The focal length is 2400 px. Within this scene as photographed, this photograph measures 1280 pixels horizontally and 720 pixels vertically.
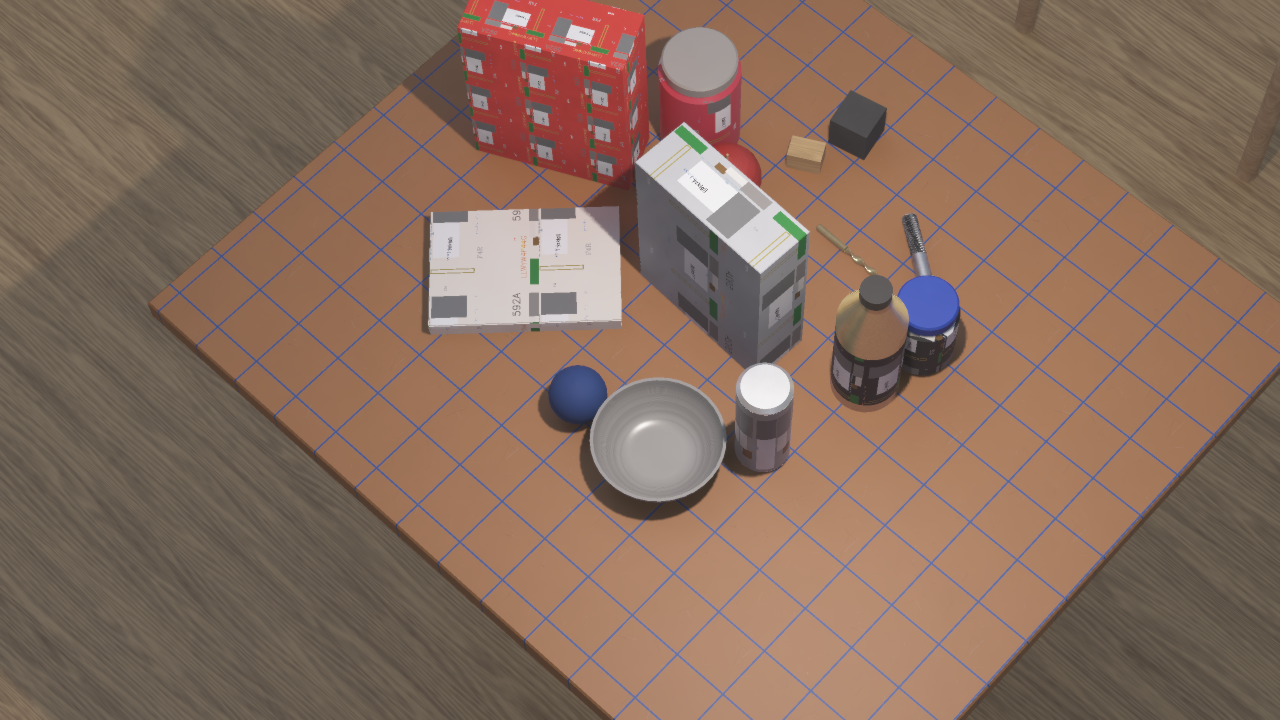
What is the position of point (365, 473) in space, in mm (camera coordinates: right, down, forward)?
(-263, 109, 2301)

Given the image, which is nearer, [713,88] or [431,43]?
[713,88]

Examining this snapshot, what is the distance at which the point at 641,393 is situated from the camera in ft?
7.560

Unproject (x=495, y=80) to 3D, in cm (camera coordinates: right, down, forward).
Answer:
(-14.0, -27.1, 233.2)

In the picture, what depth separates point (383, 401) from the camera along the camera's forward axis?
91.96 inches

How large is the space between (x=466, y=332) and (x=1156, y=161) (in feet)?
4.333

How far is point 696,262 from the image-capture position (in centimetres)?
225.1

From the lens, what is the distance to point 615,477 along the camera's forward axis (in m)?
2.274

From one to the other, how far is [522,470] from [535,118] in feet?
1.153

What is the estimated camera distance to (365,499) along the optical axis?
90.24 inches

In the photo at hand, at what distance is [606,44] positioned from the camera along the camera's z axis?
7.402 feet

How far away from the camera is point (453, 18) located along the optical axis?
345.4 cm

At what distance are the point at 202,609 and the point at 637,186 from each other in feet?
3.580

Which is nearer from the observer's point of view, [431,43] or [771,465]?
[771,465]

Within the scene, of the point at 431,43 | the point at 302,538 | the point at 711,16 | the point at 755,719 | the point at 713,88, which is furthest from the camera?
the point at 431,43

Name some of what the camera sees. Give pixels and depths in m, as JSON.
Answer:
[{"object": "box", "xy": [558, 85], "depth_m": 2.302}, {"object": "block", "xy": [806, 154], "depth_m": 2.424}]

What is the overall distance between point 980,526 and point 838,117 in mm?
449

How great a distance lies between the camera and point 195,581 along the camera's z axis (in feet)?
10.063
